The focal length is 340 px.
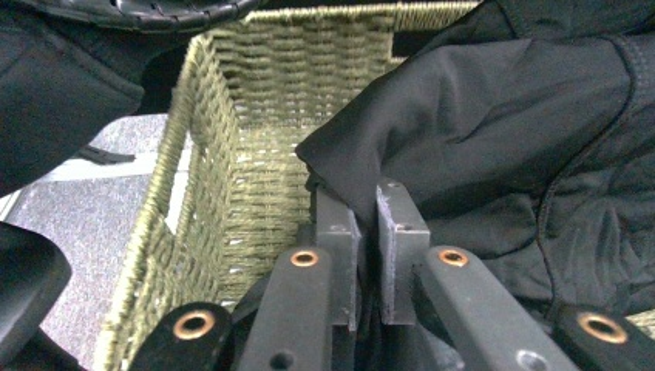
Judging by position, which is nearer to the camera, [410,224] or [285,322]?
[285,322]

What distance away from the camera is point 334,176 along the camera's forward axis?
0.313 feet

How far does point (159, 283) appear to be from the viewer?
15.4cm

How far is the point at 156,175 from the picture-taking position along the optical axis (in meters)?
0.17

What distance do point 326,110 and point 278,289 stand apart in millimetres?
282

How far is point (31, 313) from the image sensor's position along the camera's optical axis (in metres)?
0.19

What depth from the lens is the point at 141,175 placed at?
1.13 meters

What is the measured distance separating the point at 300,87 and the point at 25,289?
24.0 centimetres

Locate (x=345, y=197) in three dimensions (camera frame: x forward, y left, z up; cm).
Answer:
(9.3, -0.5, -0.3)

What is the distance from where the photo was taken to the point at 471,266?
0.224 ft

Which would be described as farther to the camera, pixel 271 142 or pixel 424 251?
pixel 271 142

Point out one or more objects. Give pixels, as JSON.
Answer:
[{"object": "black garment", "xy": [495, 139]}]

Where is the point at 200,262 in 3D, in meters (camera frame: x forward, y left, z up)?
(0.206, 0.078, -0.047)

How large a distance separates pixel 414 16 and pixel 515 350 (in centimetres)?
27.3

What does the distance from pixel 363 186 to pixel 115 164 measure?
1290mm

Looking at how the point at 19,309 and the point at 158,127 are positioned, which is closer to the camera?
the point at 19,309

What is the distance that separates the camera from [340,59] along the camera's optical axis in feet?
0.95

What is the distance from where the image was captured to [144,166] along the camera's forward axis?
114.9 centimetres
